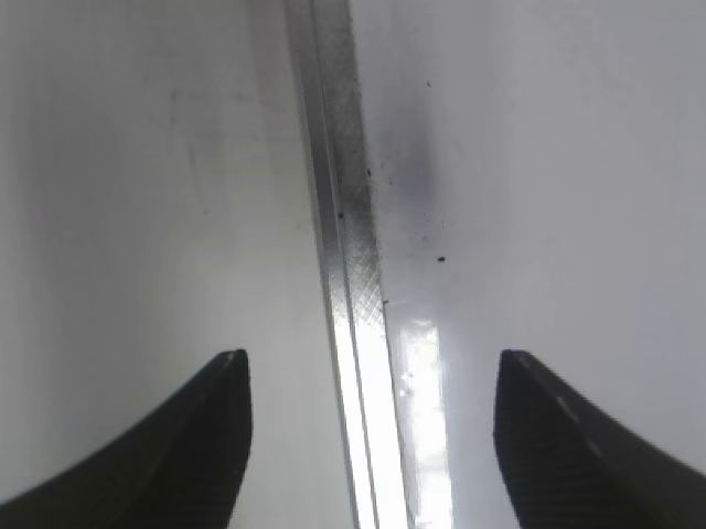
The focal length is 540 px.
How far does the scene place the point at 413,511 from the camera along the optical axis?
0.619ft

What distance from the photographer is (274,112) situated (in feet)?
0.54

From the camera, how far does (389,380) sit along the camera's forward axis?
0.18m

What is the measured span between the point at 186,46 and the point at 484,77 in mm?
89

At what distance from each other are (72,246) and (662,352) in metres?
0.19

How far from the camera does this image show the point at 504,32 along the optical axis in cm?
16.3

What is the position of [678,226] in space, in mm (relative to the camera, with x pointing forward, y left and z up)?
(176, -105, 6)

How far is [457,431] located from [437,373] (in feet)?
0.07

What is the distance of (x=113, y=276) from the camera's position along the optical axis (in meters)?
0.17

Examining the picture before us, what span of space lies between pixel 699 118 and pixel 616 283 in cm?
5.7

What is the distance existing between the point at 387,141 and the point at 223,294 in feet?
0.23

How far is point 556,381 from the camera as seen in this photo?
102mm

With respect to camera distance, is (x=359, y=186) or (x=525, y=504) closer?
(x=525, y=504)

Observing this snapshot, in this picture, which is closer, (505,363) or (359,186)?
(505,363)

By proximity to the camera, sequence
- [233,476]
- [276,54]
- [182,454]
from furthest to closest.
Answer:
[276,54] > [233,476] > [182,454]

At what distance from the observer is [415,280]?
174mm

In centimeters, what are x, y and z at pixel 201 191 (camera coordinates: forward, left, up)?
(16.8, 4.7, 1.7)

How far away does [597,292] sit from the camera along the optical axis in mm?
178

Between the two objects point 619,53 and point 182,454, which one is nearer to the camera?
point 182,454

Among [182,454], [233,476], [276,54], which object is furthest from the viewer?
[276,54]

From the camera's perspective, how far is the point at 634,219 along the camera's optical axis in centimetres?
17.5

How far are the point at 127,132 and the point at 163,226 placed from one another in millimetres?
30

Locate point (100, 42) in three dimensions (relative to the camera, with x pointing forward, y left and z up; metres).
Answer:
(0.159, 0.073, 0.059)
